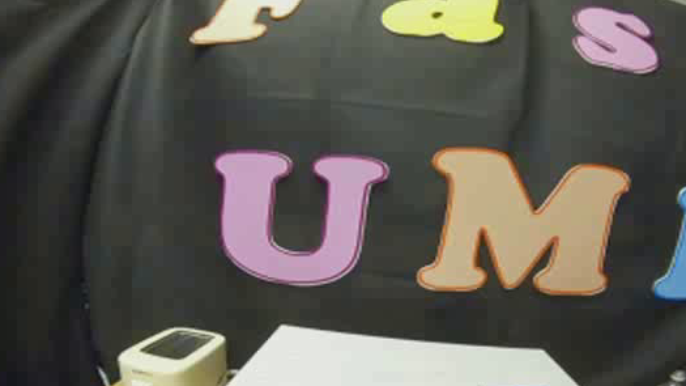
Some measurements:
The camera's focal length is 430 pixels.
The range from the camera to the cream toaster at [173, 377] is 19.8 in.
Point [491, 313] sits 25.1 in from the camera.
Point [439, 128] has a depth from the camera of 27.0 in.
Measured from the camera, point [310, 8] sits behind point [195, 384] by 8.3 in.
